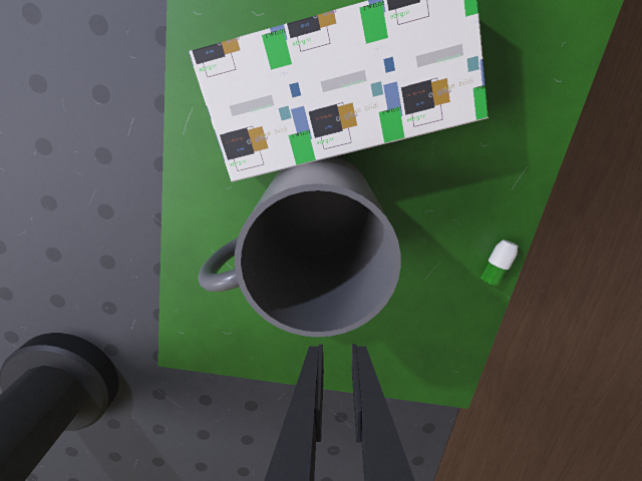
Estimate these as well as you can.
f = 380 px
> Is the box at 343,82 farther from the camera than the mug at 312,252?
No.
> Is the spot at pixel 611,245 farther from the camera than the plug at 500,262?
Yes.
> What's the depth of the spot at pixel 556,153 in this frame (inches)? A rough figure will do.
~11 inches.
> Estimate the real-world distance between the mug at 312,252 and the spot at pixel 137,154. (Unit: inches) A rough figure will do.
~6 inches.
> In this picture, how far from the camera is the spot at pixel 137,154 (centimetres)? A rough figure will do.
~27 centimetres.
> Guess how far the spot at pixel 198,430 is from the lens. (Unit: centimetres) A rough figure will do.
~36 centimetres.
